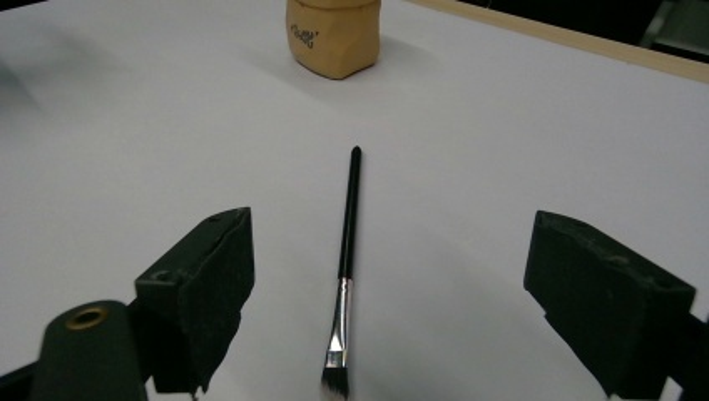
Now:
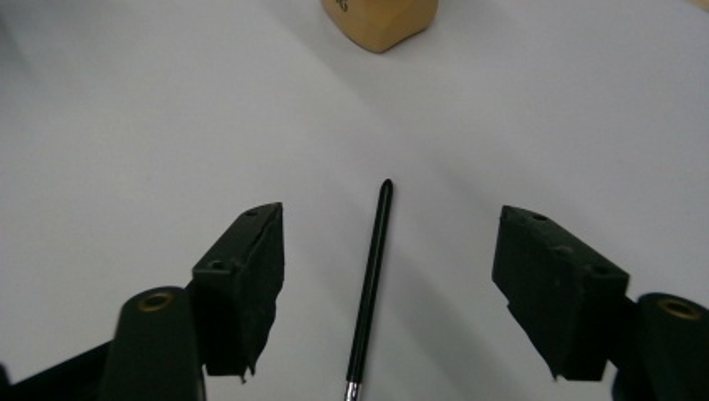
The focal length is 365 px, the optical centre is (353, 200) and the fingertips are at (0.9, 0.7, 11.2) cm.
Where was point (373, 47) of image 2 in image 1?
[335, 74]
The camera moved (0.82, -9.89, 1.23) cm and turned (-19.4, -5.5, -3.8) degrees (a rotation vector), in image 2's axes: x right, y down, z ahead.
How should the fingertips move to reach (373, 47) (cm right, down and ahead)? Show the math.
Match in image 1: (335, 74)
Lens distortion: small
Without the rotation = (335, 74) rotated by (19.4, 5.5, 3.8) degrees = (385, -90)
Shift in y = -90 - 47 = -137 px
Pixels from centre = -90 - 200 = -290 px
Depth = (focal length * move down - pixels from centre * move ahead) / shift = (365 * (-9.89) - (-290) * 1.23) / (-137) = (-3609.85 - (-356.7)) / (-137) = -3253.15 / (-137) = 23.7 cm
Right of the camera = (x - centre x) * depth / focal length = (373 - 353) * 23.7 / 365 = 1.3 cm
Down from the camera = (y - centre y) * depth / focal length = (47 - 200) * 23.7 / 365 = -9.9 cm
Offset = (right, down, depth) - fingertips = (1.3, -9.9, 23.7) - (0.9, 0.7, 11.2) = (0.4, -10.6, 12.5) cm
Would the fingertips close on that exact spot? no
